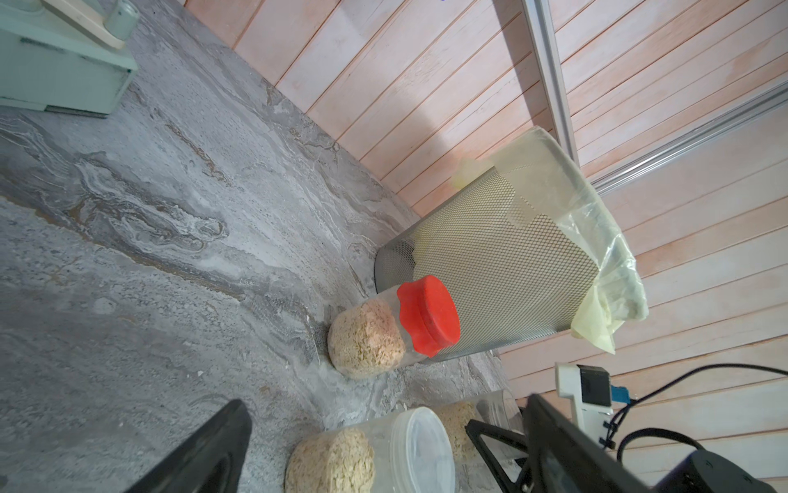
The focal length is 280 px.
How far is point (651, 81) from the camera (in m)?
0.597
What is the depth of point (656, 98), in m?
0.629
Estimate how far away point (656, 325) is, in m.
0.664
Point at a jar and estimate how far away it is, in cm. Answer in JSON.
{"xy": [390, 454], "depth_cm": 16.6}
